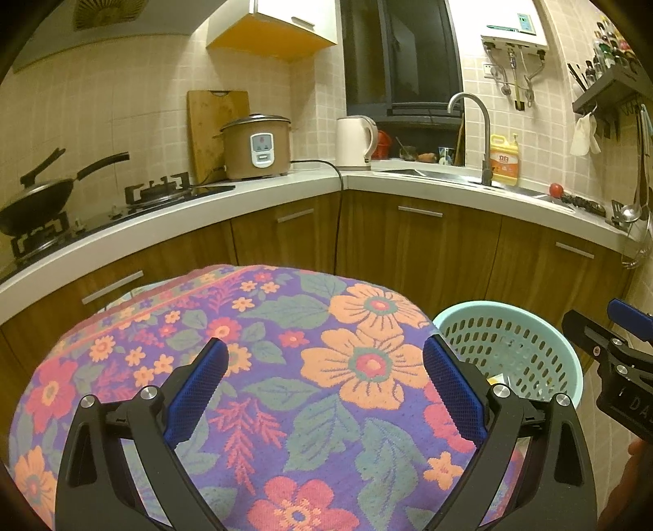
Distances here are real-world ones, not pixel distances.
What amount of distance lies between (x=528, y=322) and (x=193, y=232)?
0.674 m

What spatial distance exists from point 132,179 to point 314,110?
944 mm

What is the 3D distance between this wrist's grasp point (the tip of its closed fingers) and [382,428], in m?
0.099

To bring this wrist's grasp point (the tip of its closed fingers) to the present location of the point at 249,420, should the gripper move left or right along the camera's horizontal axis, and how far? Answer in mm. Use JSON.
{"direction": "left", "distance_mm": 61}

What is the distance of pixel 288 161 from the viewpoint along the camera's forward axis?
89.2 centimetres

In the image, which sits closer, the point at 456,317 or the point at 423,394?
the point at 423,394

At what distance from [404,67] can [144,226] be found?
1466 millimetres

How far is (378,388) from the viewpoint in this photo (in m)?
0.195

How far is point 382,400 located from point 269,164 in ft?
2.710

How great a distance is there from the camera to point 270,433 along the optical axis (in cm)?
15.9

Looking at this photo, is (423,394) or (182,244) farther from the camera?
(182,244)

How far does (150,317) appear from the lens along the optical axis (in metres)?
0.289

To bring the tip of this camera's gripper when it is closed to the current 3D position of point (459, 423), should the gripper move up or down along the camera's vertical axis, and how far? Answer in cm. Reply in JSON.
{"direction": "down", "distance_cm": 2.0}

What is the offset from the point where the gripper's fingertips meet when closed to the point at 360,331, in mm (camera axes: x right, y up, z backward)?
(37, -30, -132)

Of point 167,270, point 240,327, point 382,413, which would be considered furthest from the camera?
point 167,270

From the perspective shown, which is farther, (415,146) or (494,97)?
(415,146)

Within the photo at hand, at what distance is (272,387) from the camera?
20.2cm

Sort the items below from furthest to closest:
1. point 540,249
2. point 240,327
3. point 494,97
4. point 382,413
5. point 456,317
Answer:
point 494,97
point 540,249
point 456,317
point 240,327
point 382,413

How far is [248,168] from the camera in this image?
800 mm

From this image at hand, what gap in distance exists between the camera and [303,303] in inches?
12.40

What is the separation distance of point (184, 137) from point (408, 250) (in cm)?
100.2

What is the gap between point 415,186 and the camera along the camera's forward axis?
2.223ft

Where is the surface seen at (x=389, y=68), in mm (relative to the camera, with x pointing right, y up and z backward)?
(361, 1155, -1054)

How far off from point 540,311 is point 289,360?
75.4cm

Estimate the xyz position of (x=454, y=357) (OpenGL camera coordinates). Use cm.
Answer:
(5.2, -3.5, -8.8)

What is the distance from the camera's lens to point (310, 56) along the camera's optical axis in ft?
3.254

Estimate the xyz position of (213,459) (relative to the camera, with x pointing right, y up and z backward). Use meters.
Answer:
(-0.084, -0.140, -0.134)
